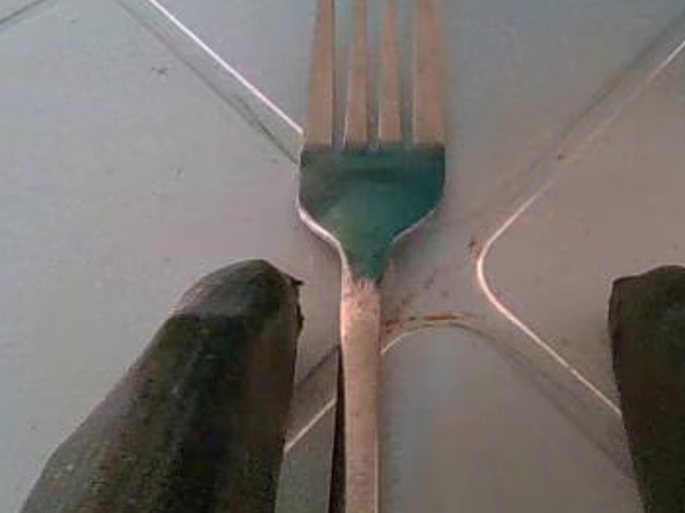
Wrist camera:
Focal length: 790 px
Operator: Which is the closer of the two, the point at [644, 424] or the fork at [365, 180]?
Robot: point at [644, 424]
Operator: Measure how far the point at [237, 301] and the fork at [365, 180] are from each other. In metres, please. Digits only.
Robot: 0.035
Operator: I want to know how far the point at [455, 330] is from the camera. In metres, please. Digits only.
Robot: 0.107
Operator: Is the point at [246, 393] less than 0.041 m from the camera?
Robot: No
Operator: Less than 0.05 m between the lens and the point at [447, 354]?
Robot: No
